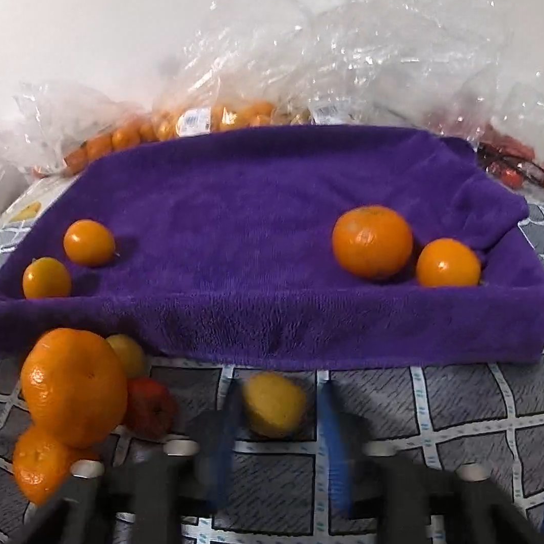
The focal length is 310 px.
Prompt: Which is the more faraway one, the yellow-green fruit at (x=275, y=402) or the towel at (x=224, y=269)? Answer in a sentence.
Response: It would be the towel.

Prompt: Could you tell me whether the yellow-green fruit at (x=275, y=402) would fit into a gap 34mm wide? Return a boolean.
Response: true

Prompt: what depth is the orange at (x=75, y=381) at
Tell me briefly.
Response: Somewhere near 82mm.

